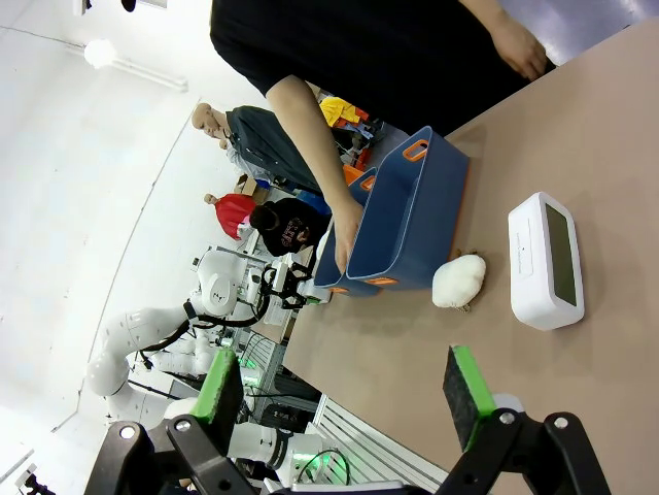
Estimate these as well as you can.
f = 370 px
The range from the camera to the surface at [628, 196] is 12 in.
The camera's distance to the surface at [45, 382] comes out to 141 in.
The vector from the surface at [503, 388] to the surface at [332, 467] has a length of 28 in.
Ranking the surface at [458, 225] and the surface at [503, 388] by depth, the farther comes out as the surface at [458, 225].
